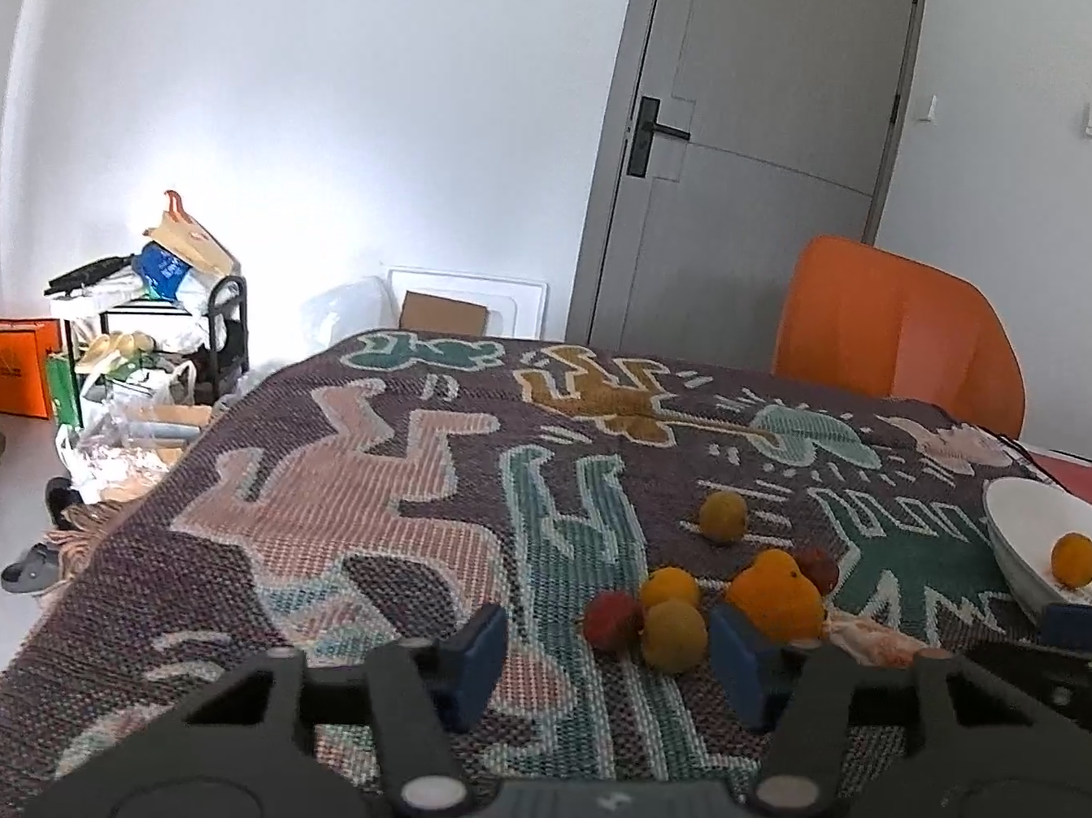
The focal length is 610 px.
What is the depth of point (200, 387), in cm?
138.9
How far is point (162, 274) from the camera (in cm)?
126.2
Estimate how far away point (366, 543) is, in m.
0.246
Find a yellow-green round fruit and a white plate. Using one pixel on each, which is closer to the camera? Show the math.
Yellow-green round fruit: pixel (676, 639), depth ≈ 21.6 cm
White plate: pixel (1028, 514), depth ≈ 36.4 cm
Depths: 21.6 < 36.4
Closer: yellow-green round fruit
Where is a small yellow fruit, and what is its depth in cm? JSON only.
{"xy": [1073, 559], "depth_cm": 31.3}
